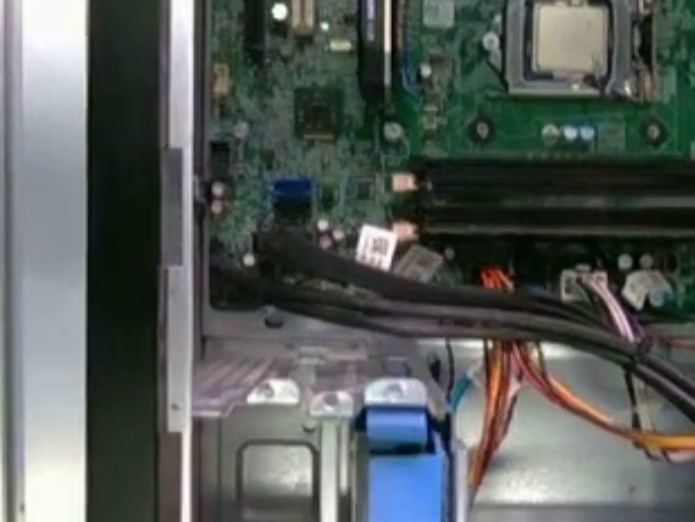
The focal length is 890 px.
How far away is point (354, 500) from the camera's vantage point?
0.250 meters

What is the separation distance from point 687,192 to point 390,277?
0.149 m

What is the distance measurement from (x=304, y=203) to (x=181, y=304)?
0.151 m

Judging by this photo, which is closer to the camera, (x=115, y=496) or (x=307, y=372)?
(x=115, y=496)

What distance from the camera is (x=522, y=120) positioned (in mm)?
387

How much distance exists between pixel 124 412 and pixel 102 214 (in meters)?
0.052

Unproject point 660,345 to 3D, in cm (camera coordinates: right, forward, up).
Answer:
(13.7, 38.9, -3.7)

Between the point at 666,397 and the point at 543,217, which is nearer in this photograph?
the point at 666,397

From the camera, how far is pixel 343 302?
0.321 metres

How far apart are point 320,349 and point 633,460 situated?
0.152 metres

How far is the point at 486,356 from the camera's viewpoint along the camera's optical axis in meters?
0.332

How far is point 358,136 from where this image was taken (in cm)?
38.8

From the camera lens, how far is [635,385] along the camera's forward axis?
1.101 feet

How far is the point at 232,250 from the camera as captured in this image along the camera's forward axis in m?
0.387

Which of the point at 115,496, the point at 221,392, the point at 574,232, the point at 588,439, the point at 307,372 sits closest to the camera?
the point at 115,496

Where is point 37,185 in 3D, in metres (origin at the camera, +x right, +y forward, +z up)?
(-0.142, 0.409, 0.035)

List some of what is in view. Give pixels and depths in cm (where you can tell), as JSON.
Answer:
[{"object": "orange cables", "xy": [671, 442]}, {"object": "motherboard", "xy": [534, 48], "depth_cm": 38.2}]

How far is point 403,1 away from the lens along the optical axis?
353mm
